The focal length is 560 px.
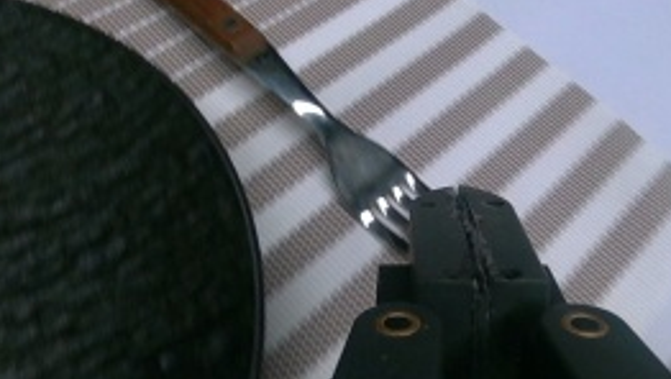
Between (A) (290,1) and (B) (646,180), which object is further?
(A) (290,1)

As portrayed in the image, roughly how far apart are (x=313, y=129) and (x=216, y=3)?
0.181ft

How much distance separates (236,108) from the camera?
189 millimetres

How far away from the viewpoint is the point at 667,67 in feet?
0.686

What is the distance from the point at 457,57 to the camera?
0.673 feet

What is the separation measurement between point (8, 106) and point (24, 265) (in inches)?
1.89

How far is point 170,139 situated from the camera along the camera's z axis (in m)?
0.158

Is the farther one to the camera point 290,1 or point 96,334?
point 290,1

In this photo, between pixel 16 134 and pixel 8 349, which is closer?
pixel 8 349

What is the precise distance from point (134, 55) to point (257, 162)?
0.046 metres

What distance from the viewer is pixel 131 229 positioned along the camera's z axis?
15.1cm

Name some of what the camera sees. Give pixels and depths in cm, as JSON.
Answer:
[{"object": "fork", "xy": [288, 85], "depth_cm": 18.4}, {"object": "striped placemat", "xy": [528, 134], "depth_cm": 19.0}, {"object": "dark round plate", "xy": [32, 239], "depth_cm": 15.3}]

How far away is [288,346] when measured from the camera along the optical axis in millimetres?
152

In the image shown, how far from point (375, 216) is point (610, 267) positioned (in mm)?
76

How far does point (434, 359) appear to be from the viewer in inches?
2.32

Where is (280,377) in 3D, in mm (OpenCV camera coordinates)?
(-14, 50, 148)

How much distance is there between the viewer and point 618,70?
0.207 metres

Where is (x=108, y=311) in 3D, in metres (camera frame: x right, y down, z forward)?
(-0.054, 0.030, 0.143)
